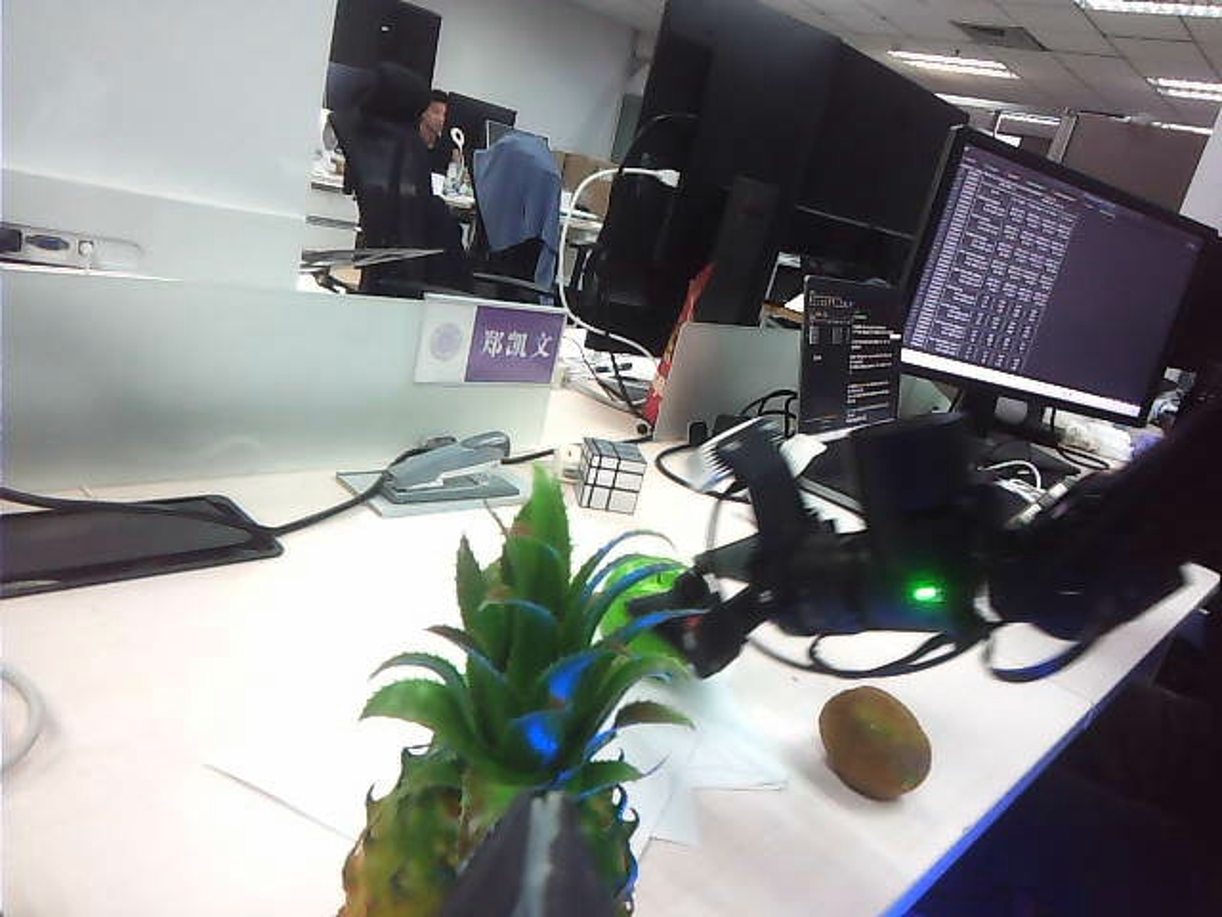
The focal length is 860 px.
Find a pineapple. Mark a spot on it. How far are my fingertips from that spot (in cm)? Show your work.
Where the fingertips would meet: pixel (542, 808), depth: about 9.5 cm
Pineapple: pixel (520, 721), depth: about 25.2 cm
Forward = object depth - fingertip depth = 25.2 - 9.5 = 15.7 cm
Right of the fingertips: about -2.2 cm
Down from the fingertips: about 3.8 cm
Total distance = sqrt(forward^2 + right^2 + down^2) = sqrt(15.7^2 + (-2.2)^2 + 3.8^2) = 16.3 cm
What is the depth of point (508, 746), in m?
0.26
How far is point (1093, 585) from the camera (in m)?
0.41
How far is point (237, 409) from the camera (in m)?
0.74
